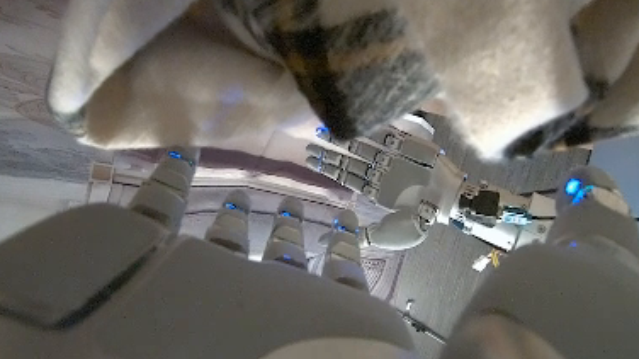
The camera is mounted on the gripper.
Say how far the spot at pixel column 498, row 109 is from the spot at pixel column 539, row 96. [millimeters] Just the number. 9
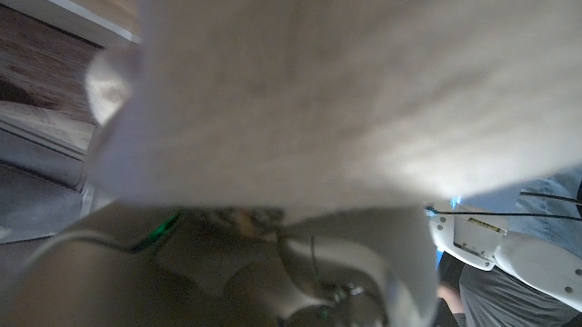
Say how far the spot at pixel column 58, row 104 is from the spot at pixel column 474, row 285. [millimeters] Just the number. 1638
